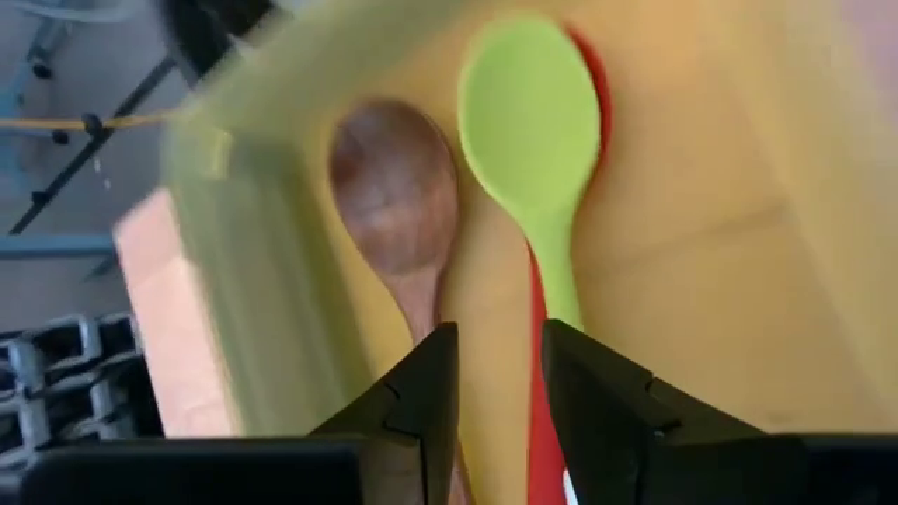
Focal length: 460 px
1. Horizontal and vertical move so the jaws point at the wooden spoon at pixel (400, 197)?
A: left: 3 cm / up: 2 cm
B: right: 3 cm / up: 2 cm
A
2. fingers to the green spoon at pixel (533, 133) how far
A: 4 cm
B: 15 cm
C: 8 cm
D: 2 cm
C
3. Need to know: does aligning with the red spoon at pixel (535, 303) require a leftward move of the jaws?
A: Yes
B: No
B
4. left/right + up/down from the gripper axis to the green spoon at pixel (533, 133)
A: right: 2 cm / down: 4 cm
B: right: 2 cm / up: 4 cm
B
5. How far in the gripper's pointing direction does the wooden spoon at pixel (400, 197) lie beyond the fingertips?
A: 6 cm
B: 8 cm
B
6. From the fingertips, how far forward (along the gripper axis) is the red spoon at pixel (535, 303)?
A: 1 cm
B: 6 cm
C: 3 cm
B
